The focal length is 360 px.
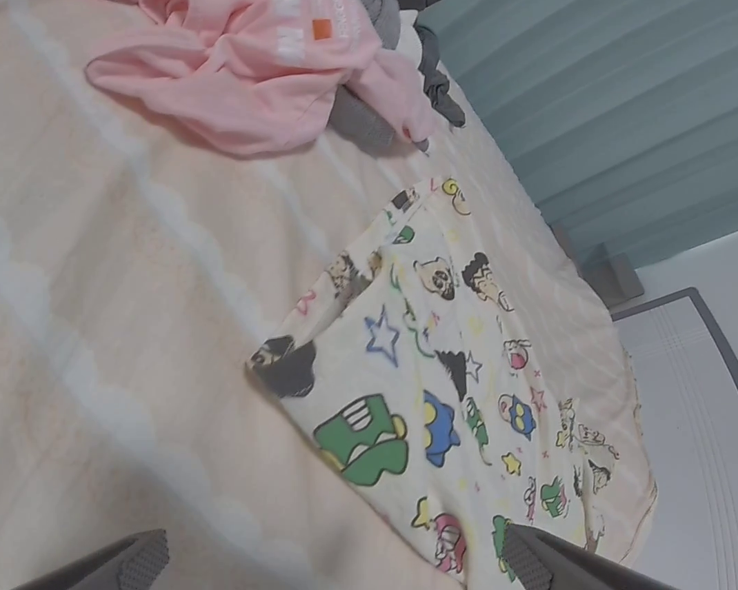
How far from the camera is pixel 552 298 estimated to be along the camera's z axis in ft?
2.29

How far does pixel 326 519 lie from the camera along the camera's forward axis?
0.14 metres

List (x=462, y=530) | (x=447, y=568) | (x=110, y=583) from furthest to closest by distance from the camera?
(x=462, y=530), (x=447, y=568), (x=110, y=583)

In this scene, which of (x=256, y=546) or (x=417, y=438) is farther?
(x=417, y=438)

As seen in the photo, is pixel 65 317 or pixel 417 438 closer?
pixel 65 317

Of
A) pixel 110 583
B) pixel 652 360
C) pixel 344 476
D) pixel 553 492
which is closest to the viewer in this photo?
pixel 110 583

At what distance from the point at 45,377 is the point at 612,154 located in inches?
68.21

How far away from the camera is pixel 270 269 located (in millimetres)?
178

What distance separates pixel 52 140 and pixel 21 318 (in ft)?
0.28

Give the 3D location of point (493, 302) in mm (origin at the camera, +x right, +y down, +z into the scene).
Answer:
(126, 6, 355)

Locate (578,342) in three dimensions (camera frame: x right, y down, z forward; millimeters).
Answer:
(440, 85, 691)

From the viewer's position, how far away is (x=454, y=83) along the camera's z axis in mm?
1048

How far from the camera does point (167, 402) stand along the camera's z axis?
0.11 m

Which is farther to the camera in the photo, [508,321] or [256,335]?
[508,321]

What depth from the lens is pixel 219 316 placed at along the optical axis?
0.15m

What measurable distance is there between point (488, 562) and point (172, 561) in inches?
8.20

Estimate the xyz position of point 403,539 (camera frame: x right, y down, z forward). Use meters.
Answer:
(0.022, 0.134, 0.168)

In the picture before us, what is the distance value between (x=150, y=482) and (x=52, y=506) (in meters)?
0.03

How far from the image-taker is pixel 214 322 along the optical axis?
0.469ft

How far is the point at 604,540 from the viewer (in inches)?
15.24

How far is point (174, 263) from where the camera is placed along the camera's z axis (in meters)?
0.14

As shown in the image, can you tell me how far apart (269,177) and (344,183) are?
73 mm

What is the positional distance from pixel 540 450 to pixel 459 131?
628 millimetres
